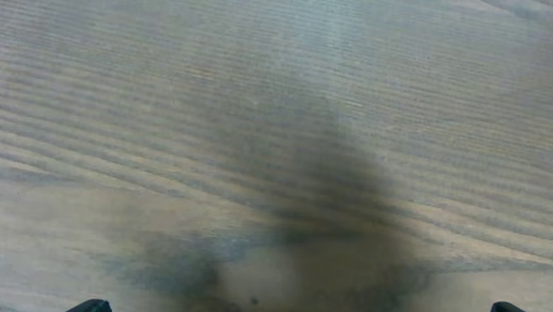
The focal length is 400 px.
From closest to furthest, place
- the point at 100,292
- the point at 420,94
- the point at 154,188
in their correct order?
the point at 100,292, the point at 154,188, the point at 420,94

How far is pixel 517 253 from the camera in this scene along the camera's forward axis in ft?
0.65

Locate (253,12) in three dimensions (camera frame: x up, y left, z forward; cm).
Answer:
(9.3, 1.5, 26.9)

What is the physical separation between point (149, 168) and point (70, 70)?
0.08 metres

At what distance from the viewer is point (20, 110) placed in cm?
22.6

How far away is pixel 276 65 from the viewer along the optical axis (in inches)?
9.79

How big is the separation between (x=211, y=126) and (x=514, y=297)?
17.9cm

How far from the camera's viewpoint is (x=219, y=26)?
0.860 feet

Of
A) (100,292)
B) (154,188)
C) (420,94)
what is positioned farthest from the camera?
(420,94)

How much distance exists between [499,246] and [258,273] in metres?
0.12

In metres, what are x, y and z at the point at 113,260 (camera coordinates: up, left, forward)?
(-0.049, 0.076, 0.189)

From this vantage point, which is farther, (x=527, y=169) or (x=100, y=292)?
(x=527, y=169)

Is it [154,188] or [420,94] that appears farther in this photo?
[420,94]

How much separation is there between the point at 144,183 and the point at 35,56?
0.11 meters

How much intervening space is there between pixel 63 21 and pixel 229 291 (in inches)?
7.78

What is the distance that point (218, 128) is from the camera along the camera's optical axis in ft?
0.74

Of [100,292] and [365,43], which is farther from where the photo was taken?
[365,43]

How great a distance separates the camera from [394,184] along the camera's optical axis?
0.21 metres

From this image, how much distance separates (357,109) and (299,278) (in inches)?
4.12

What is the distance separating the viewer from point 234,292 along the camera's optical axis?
183mm

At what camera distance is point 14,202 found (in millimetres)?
201

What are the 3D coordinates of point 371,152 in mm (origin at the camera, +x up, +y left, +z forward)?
(2, -53, 222)

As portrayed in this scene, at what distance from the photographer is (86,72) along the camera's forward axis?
240 mm
